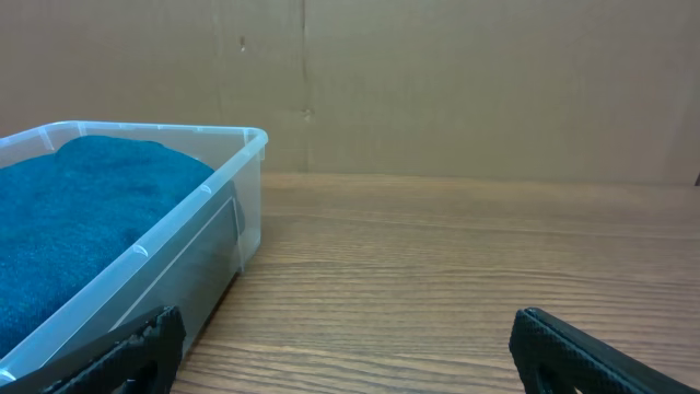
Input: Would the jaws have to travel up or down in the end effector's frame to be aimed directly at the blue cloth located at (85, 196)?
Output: down
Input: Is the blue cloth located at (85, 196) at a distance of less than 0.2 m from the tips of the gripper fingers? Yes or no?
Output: no
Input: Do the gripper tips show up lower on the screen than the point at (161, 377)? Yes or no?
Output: no
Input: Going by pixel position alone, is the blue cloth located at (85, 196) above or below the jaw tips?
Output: above
